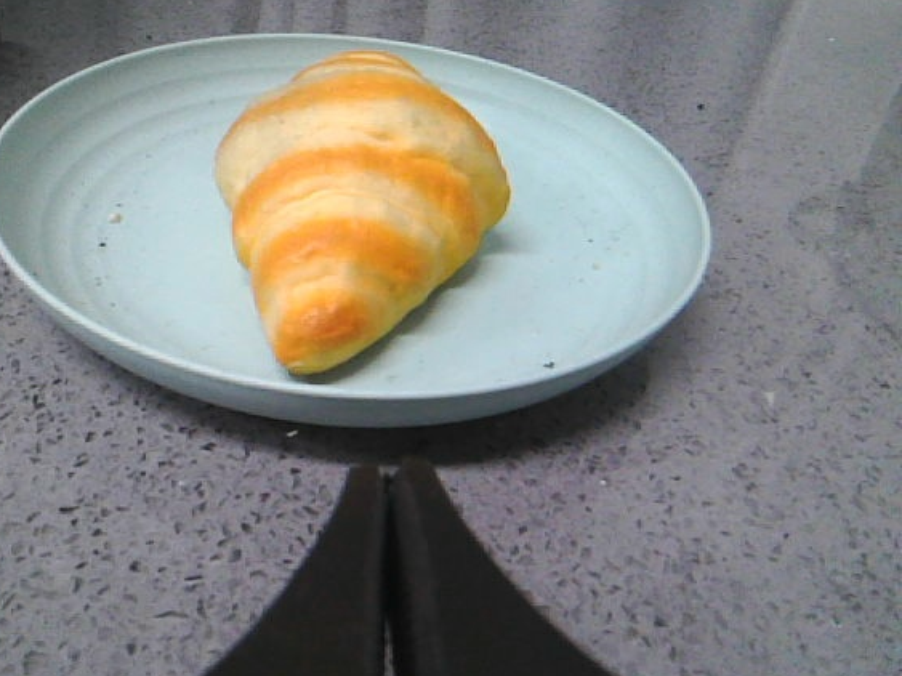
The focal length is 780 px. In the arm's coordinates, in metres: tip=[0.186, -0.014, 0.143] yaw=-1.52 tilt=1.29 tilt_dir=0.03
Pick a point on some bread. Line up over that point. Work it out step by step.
Bread: at (362, 183)
Where the gripper would land: (386, 659)
Gap right in the picture ≈ -0.007 m
Gap up in the picture ≈ 0.099 m
Picture right, in the arm's axes = (cos(yaw), sin(yaw)) = (cos(-1.52), sin(-1.52)) = (0.051, -0.999)
Picture up, in the arm's axes = (-sin(yaw), cos(yaw)) = (0.999, 0.051)
Move = gap right × picture right + gap up × picture up = -0.007 × (0.051, -0.999) + 0.099 × (0.999, 0.051) = (0.099, 0.012) m
Goal = tip + move = (0.186, -0.014) + (0.099, 0.012) = (0.285, -0.002) m
Length of the move = √(0.099² + 0.012²) = 0.100 m
Lined up to begin with (within 0.02 m)? 0.100 ≥ 0.02, so no
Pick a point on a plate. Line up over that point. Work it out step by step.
Plate: at (106, 215)
Where the gripper would land: (386, 659)
Gap right in the picture ≈ -0.082 m
Gap up in the picture ≈ 0.131 m
Picture right, in the arm's axes = (cos(yaw), sin(yaw)) = (cos(-1.52), sin(-1.52)) = (0.051, -0.999)
Picture up, in the arm's axes = (-sin(yaw), cos(yaw)) = (0.999, 0.051)
Move = gap right × picture right + gap up × picture up = -0.082 × (0.051, -0.999) + 0.131 × (0.999, 0.051) = (0.127, 0.089) m
Goal = tip + move = (0.186, -0.014) + (0.127, 0.089) = (0.313, 0.075) m
Length of the move = √(0.127² + 0.089²) = 0.155 m
Lined up to begin with (within 0.02 m)? 0.155 ≥ 0.02, so no
